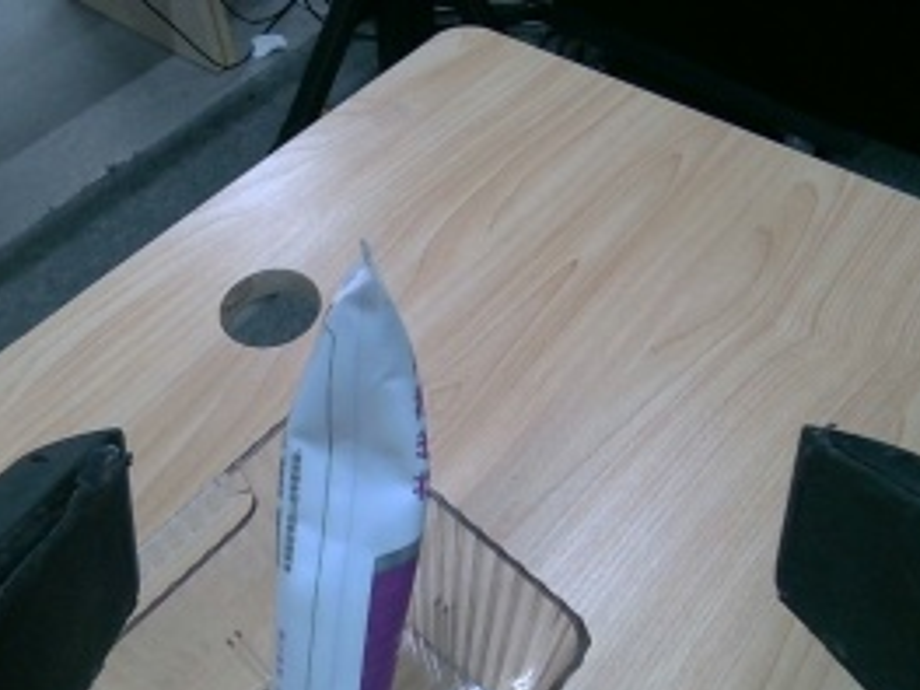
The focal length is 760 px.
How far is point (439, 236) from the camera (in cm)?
38.4
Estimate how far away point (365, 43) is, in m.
1.598
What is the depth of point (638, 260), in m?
0.363
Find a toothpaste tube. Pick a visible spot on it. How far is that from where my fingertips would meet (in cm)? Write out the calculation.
Where the fingertips would meet: at (439, 471), depth ~ 11.4 cm
Toothpaste tube: at (355, 464), depth ~ 17.4 cm
Ahead = object depth - fingertip depth = 17.4 - 11.4 = 6.0 cm
Right of the fingertips ~ -1.4 cm
Down from the fingertips ~ 0.2 cm
Distance = sqrt(ahead**2 + right**2 + down**2) = sqrt(6.0**2 + (-1.4)**2 + 0.2**2) = 6.2 cm
